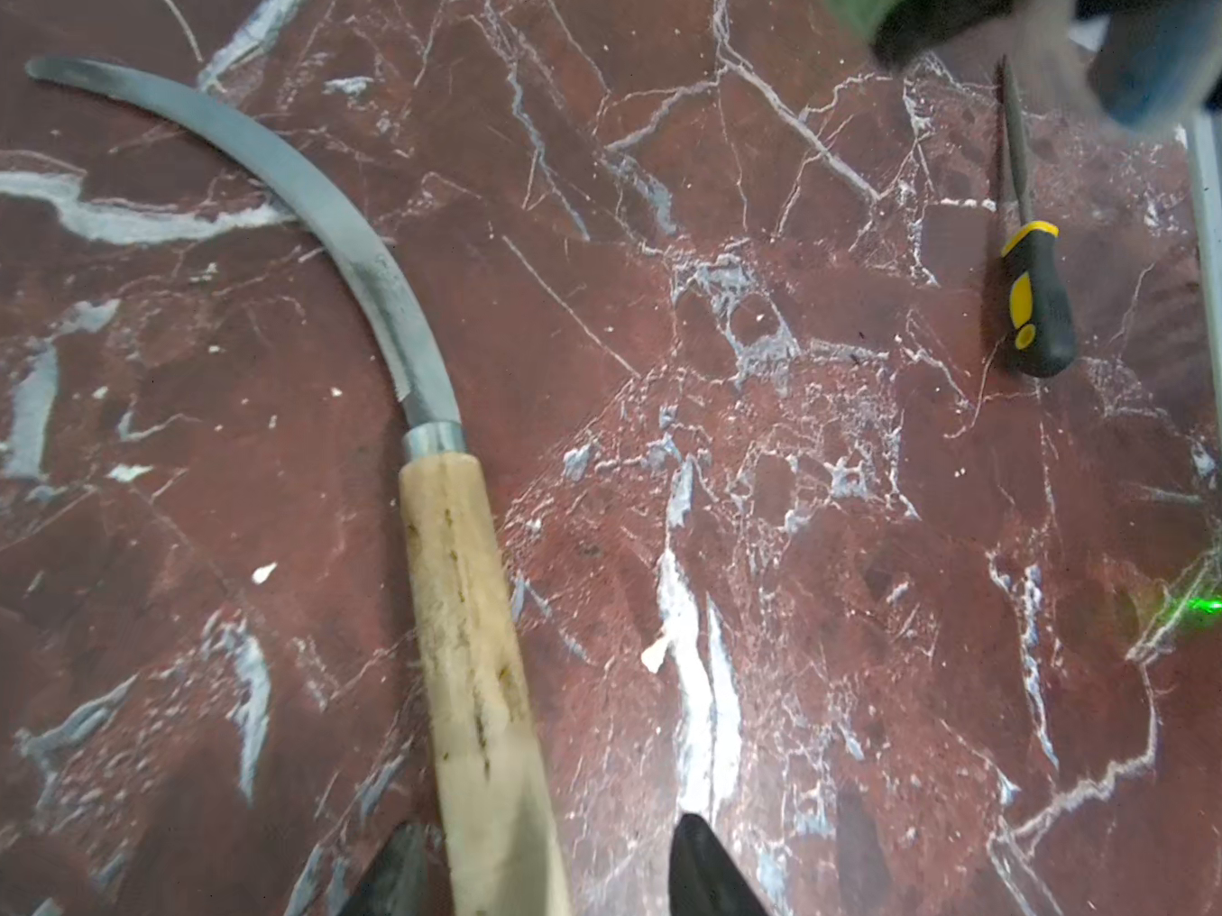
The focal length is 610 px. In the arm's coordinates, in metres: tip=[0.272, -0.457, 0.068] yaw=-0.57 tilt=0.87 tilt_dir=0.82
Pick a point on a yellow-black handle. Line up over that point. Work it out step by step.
Yellow-black handle: at (1033, 304)
Going straight down, the gripper lands at: (514, 820)
Offset right in the image ≈ 0.184 m
Offset up in the image ≈ 0.151 m
Image right, in the arm's axes = (cos(yaw), sin(yaw)) = (cos(-0.57), sin(-0.57)) = (0.842, -0.540)
Image up, in the arm's axes = (-sin(yaw), cos(yaw)) = (0.540, 0.842)
Move = offset right × image right + offset up × image up = 0.184 × (0.842, -0.540) + 0.151 × (0.540, 0.842) = (0.236, 0.028) m
New position = tip + move = (0.272, -0.457) + (0.236, 0.028) = (0.508, -0.429) m
Length of the move = √(0.236² + 0.028²) = 0.238 m
Lined up to begin with (within 0.02 m)? 0.238 ≥ 0.02, so no
